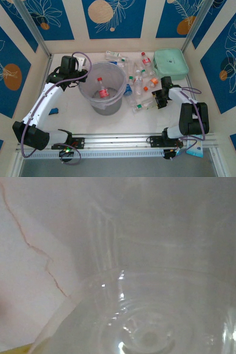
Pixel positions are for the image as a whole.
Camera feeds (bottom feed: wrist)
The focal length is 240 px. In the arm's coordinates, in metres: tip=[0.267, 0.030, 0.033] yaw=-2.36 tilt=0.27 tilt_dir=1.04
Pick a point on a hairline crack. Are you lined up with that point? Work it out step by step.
Hairline crack: at (18, 224)
Going straight down, the gripper lands at: (152, 350)
Offset right in the image ≈ -0.067 m
Offset up in the image ≈ 0.039 m
Image right, in the arm's axes = (cos(yaw), sin(yaw)) = (cos(-2.36), sin(-2.36)) = (-0.710, -0.704)
Image up, in the arm's axes = (-sin(yaw), cos(yaw)) = (0.704, -0.710)
Move = offset right × image right + offset up × image up = -0.067 × (-0.710, -0.704) + 0.039 × (0.704, -0.710) = (0.075, 0.019) m
Target = tip + move = (0.267, 0.030) + (0.075, 0.019) = (0.342, 0.049) m
Length of the move = √(0.075² + 0.019²) = 0.077 m
Lined up (within 0.02 m)? 0.077 ≥ 0.02, so no
